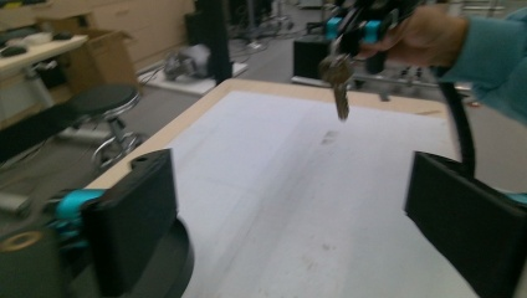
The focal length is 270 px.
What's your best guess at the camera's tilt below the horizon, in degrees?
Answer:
36
